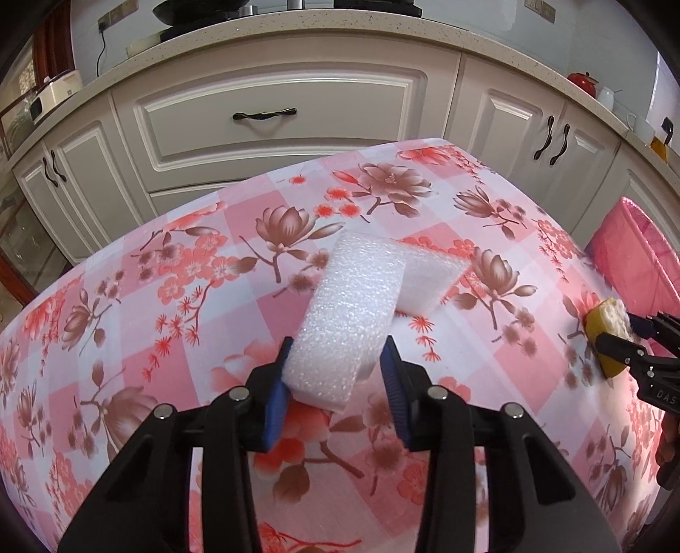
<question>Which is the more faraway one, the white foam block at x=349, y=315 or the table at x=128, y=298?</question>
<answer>The table</answer>
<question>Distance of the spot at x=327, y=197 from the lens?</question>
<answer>0.233 meters</answer>
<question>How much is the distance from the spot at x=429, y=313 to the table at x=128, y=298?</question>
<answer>0.228 meters</answer>
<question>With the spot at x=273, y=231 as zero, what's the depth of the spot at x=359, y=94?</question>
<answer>0.193 meters</answer>
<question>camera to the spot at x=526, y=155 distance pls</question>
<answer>0.462 meters</answer>
